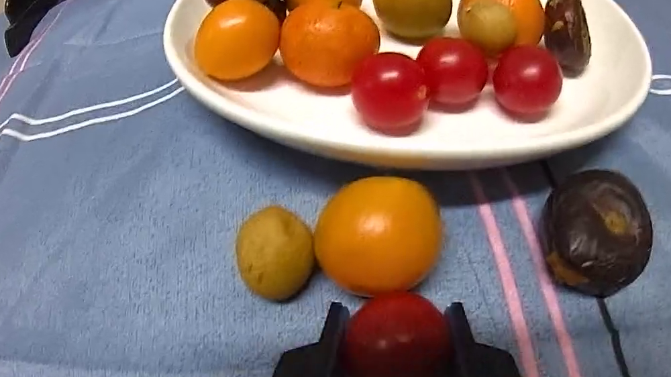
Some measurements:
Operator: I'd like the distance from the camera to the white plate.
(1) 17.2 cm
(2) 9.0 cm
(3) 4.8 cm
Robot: (1)
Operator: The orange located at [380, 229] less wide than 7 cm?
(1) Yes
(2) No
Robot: (1)
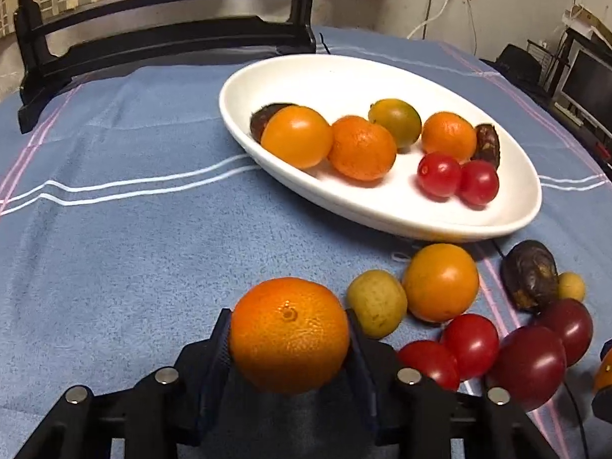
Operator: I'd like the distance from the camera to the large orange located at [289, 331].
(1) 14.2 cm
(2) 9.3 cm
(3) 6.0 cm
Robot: (2)
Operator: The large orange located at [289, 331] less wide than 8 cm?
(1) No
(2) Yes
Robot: (2)
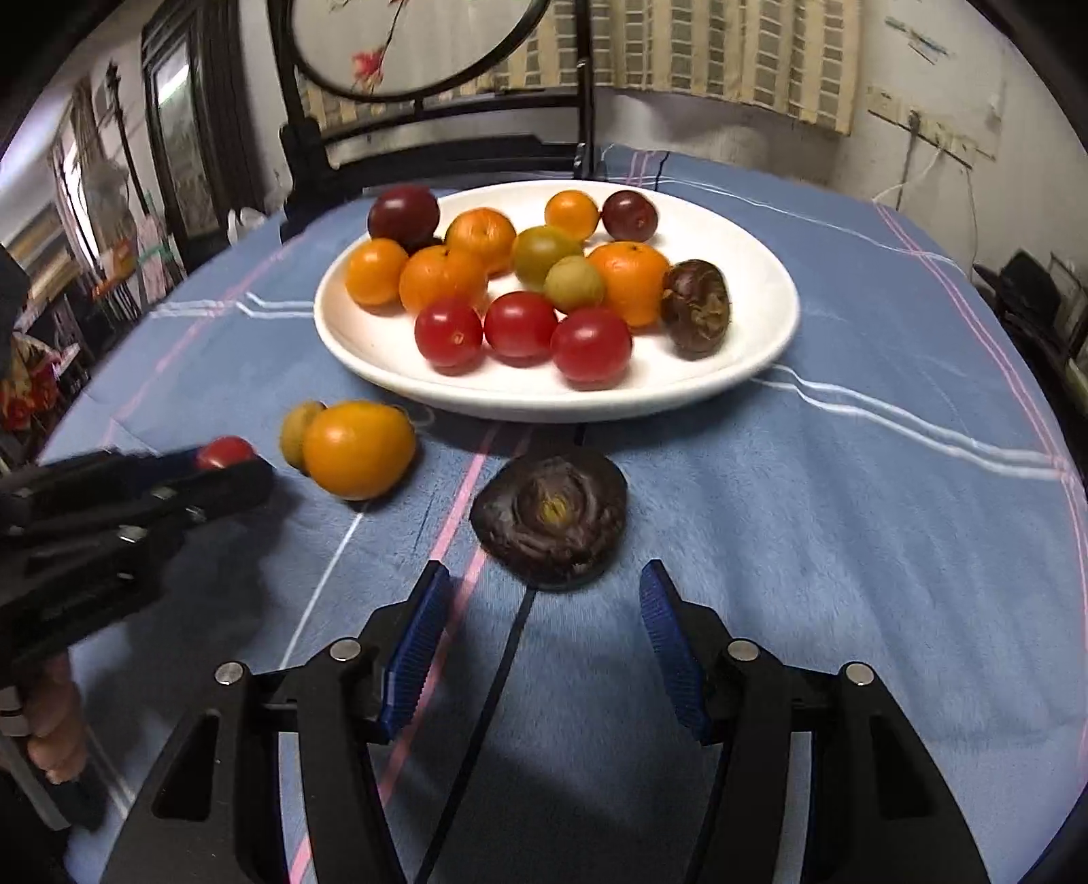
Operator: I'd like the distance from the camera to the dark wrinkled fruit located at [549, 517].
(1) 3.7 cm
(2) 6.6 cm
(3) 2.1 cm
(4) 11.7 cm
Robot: (4)
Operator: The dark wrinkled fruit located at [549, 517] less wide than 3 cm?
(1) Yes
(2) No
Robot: (2)
